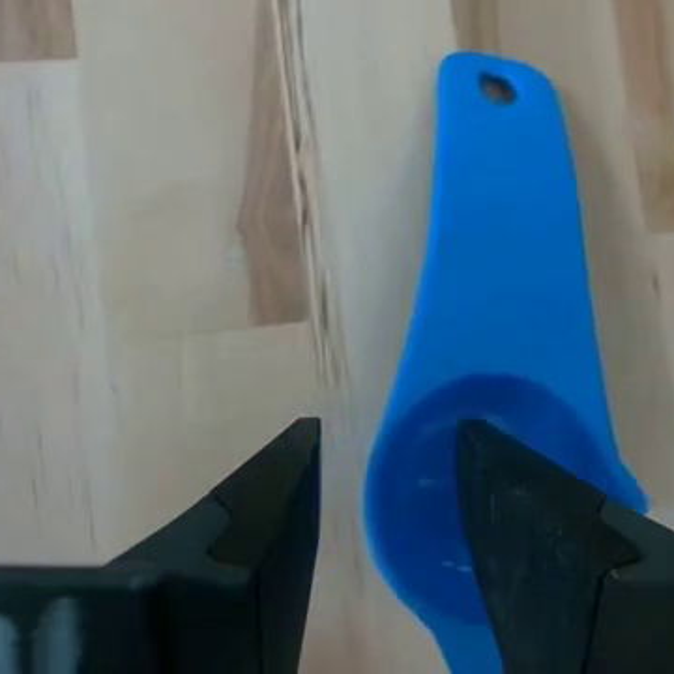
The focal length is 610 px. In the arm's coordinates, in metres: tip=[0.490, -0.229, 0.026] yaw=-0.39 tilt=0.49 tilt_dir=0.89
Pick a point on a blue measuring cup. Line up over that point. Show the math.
Blue measuring cup: pixel (500, 352)
Spot straight below the gripper: (388, 445)
Error right in the image ≈ 0.024 m
Error up in the image ≈ 0.018 m
Image right, in the arm's axes = (cos(yaw), sin(yaw)) = (cos(-0.39), sin(-0.39)) = (0.925, -0.380)
Image up, in the arm's axes = (-sin(yaw), cos(yaw)) = (0.380, 0.925)
Move = error right * image right + error up * image up = 0.024 * (0.925, -0.380) + 0.018 * (0.380, 0.925) = (0.029, 0.008) m
Goal = tip + move = (0.490, -0.229) + (0.029, 0.008) = (0.519, -0.221) m
Length of the move = sqrt(0.029^2 + 0.008^2) = 0.030 m
Already lined up (within 0.02 m)? 0.030 >= 0.02, so no
